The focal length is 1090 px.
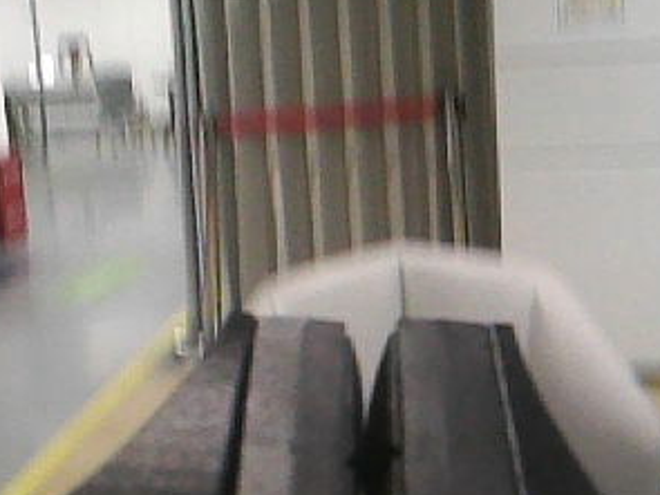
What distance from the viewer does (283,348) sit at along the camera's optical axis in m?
0.108

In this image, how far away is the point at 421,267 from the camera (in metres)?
1.293

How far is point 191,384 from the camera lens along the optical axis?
100mm

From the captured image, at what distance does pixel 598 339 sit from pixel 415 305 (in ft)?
0.689

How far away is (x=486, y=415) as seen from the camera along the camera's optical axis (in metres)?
0.098

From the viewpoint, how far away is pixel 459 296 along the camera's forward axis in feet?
4.148

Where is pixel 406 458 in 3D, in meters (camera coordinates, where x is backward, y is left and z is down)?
(-0.091, -0.006, 0.017)

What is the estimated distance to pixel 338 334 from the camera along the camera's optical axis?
111 mm

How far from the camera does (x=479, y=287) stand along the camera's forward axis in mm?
1262

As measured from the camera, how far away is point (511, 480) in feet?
0.292

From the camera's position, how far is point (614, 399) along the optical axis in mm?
1158

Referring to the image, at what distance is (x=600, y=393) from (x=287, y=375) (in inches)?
43.75

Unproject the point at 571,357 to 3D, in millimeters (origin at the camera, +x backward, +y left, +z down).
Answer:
(-1197, -262, 118)

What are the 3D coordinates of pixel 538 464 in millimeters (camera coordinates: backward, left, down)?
(-92, -17, 18)
